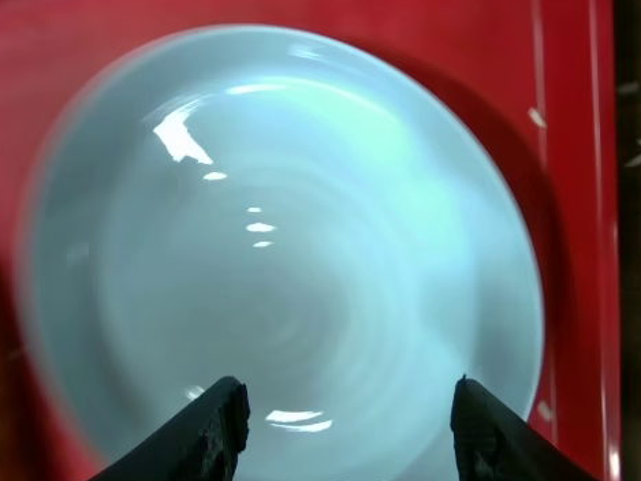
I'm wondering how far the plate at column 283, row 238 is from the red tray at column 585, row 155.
Looks like 101 mm.

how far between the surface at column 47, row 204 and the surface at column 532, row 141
I'd say 170 mm.

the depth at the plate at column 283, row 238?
I'd say 162 mm.

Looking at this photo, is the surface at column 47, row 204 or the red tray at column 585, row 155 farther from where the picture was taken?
Probably the surface at column 47, row 204.

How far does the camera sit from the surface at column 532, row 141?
It's about 130 mm away.

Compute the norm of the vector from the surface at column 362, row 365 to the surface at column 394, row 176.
The distance is about 69 mm.

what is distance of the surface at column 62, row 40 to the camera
That's 178 mm.

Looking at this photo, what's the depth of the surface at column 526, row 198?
Roughly 134 mm from the viewpoint.

